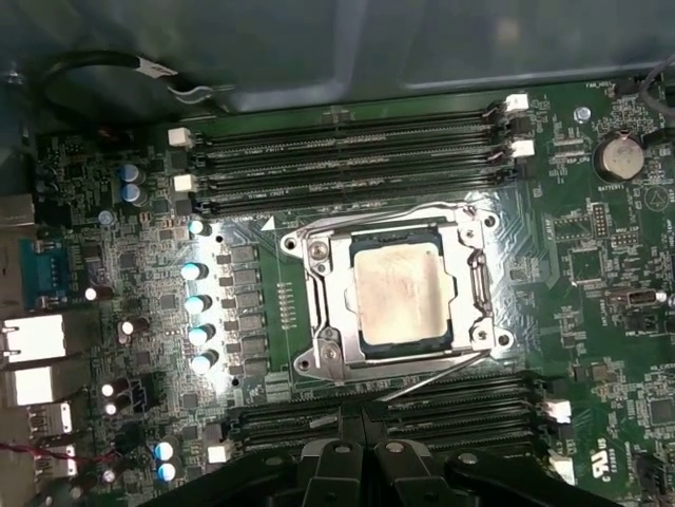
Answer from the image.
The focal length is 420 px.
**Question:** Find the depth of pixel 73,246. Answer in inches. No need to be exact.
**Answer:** 7 in, roughly.

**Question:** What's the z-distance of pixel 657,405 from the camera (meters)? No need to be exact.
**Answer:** Roughly 0.20 m from the viewpoint.

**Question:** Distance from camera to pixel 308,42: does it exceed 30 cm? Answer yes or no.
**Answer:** no

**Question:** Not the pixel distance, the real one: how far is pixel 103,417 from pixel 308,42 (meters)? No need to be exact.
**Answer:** Around 0.18 m.

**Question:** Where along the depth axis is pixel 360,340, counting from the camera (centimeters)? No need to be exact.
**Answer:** Looks like 19 cm.

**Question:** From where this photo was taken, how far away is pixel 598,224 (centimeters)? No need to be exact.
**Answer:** Around 20 cm.

